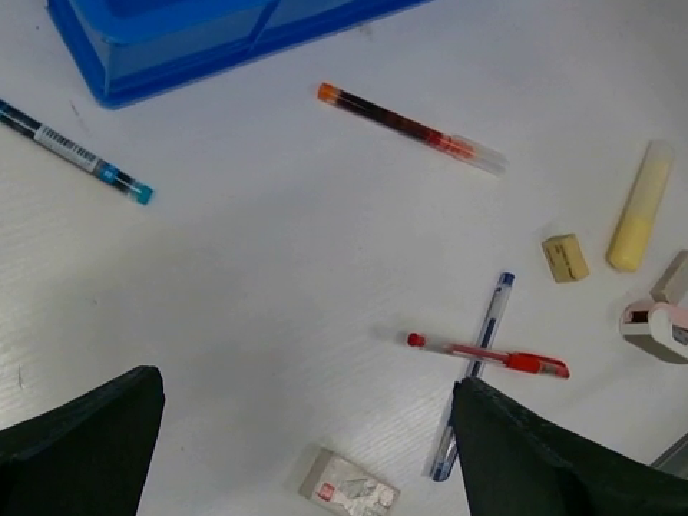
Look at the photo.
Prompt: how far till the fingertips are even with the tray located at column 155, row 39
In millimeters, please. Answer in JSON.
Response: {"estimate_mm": 144}

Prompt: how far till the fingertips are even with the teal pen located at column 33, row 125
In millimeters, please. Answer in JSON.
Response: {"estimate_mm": 160}

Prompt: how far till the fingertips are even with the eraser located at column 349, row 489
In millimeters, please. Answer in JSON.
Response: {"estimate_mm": 51}

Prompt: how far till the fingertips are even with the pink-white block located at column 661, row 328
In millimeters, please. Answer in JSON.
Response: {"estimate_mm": 184}

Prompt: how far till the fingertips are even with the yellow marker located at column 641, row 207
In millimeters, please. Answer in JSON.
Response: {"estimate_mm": 270}

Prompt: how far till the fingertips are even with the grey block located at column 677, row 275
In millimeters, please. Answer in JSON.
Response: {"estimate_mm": 237}

